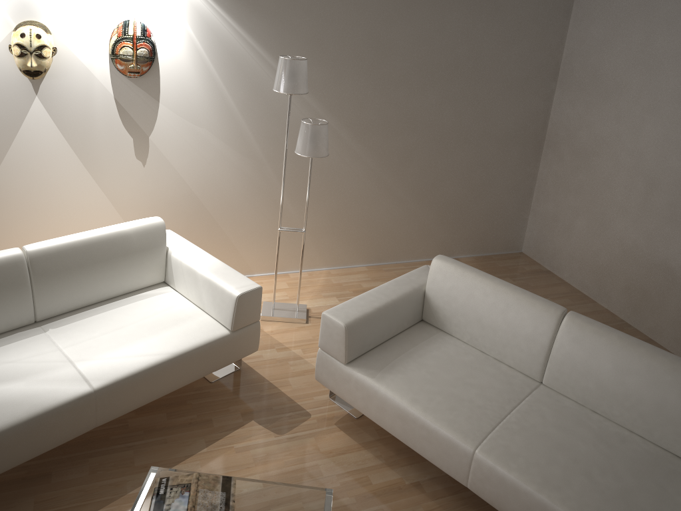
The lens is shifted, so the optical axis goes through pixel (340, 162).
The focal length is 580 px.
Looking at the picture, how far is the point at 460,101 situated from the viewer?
448cm

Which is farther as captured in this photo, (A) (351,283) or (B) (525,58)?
(B) (525,58)

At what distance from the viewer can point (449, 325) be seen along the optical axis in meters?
3.04

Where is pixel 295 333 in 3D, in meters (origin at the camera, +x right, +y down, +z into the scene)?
(-0.28, 1.06, 3.61)

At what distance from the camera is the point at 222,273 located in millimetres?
3048

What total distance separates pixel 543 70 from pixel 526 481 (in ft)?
10.8

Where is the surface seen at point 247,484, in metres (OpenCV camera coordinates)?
(-0.35, 1.21, 2.19)

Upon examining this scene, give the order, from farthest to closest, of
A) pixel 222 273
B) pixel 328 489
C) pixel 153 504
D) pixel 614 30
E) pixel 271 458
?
pixel 614 30 → pixel 222 273 → pixel 271 458 → pixel 328 489 → pixel 153 504

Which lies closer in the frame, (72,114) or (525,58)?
(72,114)

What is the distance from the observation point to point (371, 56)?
408 cm

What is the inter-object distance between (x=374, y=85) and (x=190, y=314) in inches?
80.4

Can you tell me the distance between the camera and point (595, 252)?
443cm

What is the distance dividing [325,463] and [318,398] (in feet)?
1.43

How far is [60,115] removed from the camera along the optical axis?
3.45m

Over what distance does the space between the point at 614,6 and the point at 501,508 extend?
346cm

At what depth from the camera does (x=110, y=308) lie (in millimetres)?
2948

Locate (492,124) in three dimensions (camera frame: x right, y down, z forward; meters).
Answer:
(1.22, -0.30, 4.66)

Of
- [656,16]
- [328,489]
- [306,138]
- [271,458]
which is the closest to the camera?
[328,489]

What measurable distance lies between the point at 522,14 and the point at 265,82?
207 centimetres

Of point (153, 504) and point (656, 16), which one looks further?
point (656, 16)

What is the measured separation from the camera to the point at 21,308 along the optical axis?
2.71 meters

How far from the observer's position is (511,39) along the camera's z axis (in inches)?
176

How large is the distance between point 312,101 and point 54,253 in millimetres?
1896
